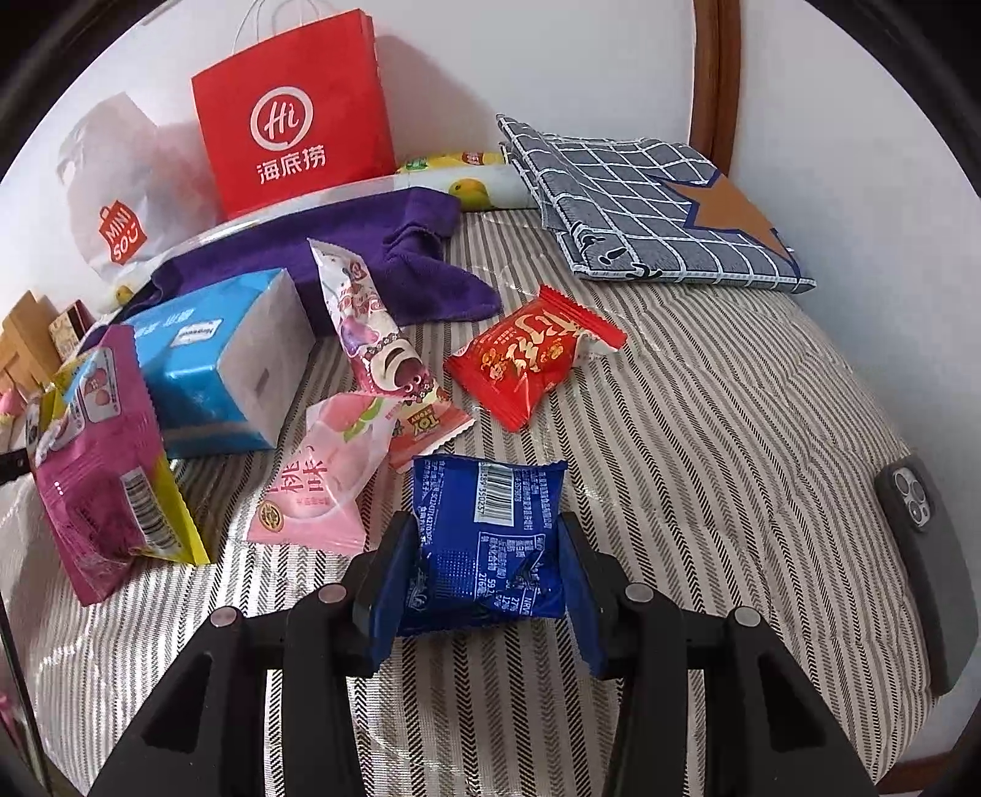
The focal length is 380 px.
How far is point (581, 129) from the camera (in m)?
0.406
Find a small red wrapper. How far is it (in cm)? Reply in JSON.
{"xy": [512, 363], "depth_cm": 16.0}
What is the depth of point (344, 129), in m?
0.302
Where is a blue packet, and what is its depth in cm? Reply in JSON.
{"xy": [488, 537], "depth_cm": 10.7}
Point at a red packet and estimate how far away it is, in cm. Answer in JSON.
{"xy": [386, 363], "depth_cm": 15.0}
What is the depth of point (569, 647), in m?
0.100
